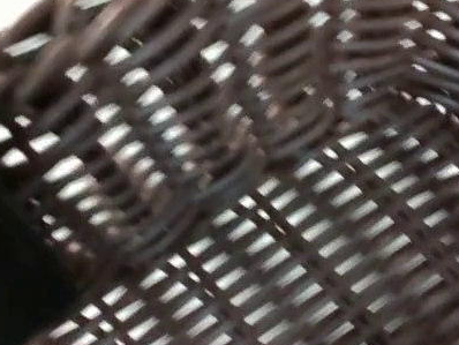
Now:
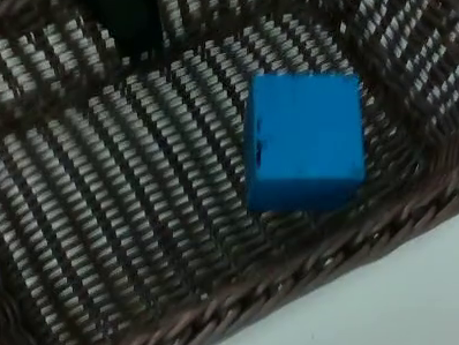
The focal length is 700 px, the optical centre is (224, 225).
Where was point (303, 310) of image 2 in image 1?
out of view
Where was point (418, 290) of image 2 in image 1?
out of view
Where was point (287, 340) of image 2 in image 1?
out of view
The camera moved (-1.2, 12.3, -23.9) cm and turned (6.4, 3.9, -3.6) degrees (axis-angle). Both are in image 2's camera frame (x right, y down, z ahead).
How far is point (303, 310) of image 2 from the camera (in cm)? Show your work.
Same point in image 1: out of view, so can't triangulate
Depth by eye ≈ 46.3 cm
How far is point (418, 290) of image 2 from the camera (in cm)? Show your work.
Same point in image 1: out of view, so can't triangulate
Depth by eye ≈ 47.4 cm
